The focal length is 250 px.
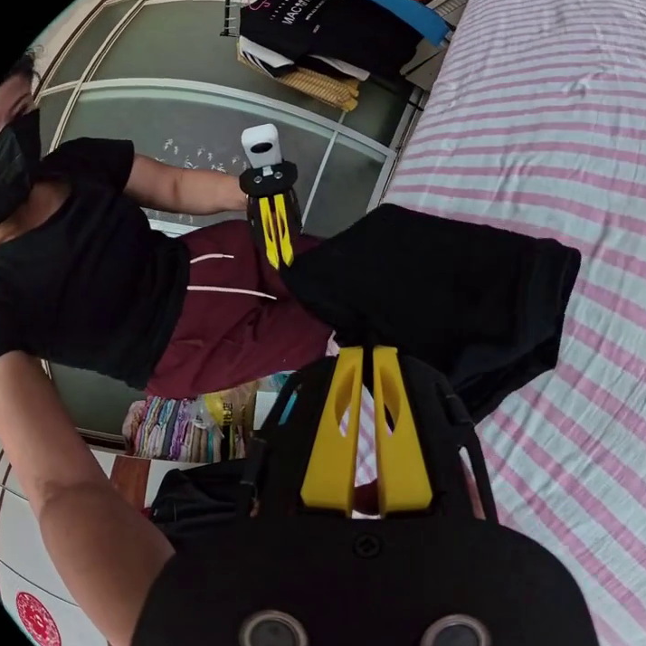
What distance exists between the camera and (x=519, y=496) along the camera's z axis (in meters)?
0.15

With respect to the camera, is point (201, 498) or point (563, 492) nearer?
point (563, 492)

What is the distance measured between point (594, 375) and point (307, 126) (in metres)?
1.79

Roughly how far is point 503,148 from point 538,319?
23.8cm

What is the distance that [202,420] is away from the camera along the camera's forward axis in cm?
139.1

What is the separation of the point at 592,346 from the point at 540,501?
0.14 meters

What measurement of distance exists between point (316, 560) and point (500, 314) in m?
0.23

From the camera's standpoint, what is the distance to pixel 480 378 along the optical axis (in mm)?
201

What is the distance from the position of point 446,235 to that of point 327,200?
1443 millimetres

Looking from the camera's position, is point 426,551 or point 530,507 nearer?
point 426,551

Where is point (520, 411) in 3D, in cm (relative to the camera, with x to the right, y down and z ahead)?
(17.8, 7.8, 17.5)

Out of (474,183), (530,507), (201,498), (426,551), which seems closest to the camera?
(426,551)

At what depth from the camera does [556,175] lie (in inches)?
6.30

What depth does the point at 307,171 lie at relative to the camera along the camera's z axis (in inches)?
57.28

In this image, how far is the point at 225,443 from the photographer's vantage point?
127.7cm

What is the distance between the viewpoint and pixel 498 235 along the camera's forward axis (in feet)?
0.73

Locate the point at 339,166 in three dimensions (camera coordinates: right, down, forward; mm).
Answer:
(72, -1006, 1486)

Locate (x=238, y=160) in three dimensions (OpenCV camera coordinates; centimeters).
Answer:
(-52.7, -94.9, 131.8)

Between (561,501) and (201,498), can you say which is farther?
(201,498)

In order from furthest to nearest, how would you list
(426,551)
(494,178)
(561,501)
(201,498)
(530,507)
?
(201,498) → (494,178) → (530,507) → (561,501) → (426,551)

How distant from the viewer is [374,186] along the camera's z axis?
1585mm

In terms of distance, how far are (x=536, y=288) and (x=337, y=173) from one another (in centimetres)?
162.7

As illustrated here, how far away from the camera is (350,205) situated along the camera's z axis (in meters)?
1.60
